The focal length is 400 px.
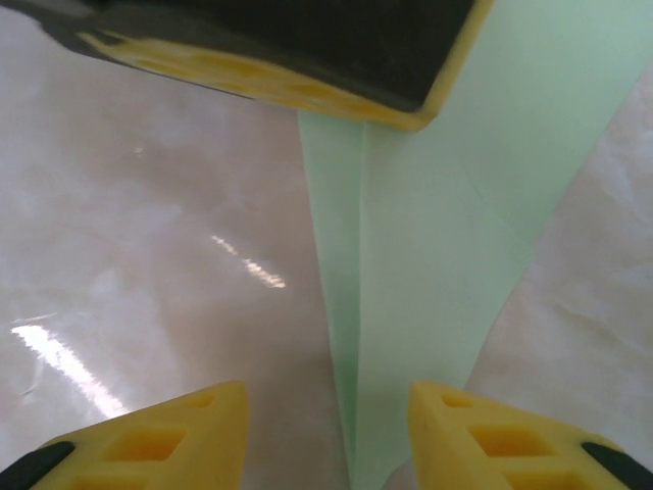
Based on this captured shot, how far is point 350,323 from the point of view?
4.58 inches

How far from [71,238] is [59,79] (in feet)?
0.160

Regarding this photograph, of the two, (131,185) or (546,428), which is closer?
(546,428)

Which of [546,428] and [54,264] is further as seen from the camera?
[54,264]

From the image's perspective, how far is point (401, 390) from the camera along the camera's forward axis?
11.5 centimetres

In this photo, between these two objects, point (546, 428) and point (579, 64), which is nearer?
point (546, 428)

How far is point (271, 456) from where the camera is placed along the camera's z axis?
0.110 m

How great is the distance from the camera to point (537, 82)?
0.426 ft

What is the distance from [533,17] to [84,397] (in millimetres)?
180

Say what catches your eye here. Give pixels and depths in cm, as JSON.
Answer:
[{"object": "paper", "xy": [439, 226], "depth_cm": 12.2}]

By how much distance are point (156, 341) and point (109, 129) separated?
64mm

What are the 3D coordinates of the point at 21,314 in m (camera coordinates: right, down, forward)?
(-0.085, 0.018, 0.110)

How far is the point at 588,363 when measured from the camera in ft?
0.394

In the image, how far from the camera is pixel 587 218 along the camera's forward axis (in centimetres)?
12.6

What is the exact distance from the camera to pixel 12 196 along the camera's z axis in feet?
0.374

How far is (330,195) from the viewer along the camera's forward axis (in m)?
0.121

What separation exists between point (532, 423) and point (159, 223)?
0.340 feet

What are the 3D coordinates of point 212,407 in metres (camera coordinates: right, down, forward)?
(-0.022, 0.030, 0.076)
